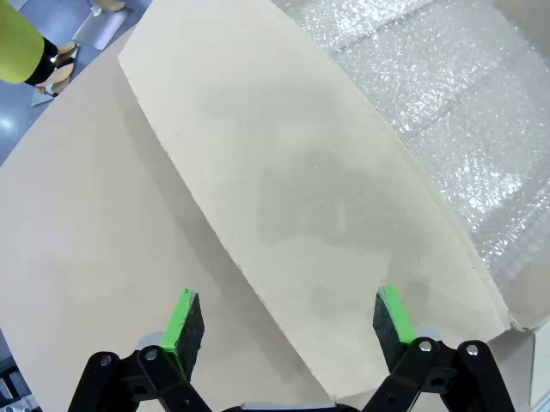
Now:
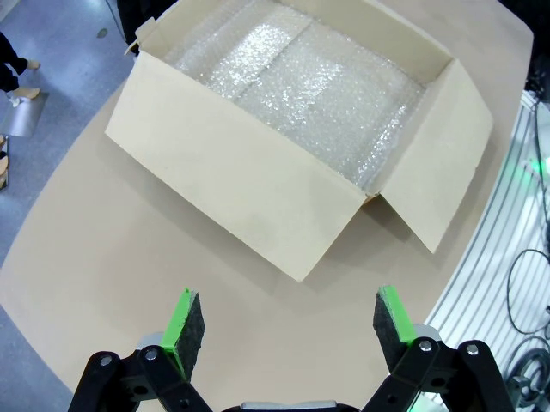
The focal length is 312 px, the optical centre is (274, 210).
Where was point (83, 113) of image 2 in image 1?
hidden
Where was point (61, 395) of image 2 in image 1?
hidden
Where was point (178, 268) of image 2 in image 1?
[162, 291]
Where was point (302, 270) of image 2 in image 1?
[343, 390]
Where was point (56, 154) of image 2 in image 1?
hidden
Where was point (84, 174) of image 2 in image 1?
[86, 109]
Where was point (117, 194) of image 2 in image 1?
[114, 150]
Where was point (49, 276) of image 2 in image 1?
[17, 229]
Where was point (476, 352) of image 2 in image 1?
on the gripper
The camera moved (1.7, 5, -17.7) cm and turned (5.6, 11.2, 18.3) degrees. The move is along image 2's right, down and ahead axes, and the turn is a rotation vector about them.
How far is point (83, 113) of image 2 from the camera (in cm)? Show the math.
In image 1: hidden, so can't triangulate
Depth ≈ 138.3 cm
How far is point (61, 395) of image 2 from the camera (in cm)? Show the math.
In image 1: hidden, so can't triangulate
Depth ≈ 115.0 cm
